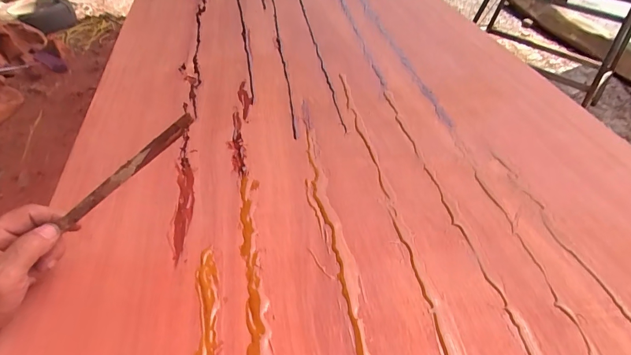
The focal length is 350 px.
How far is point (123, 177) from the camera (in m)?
0.32
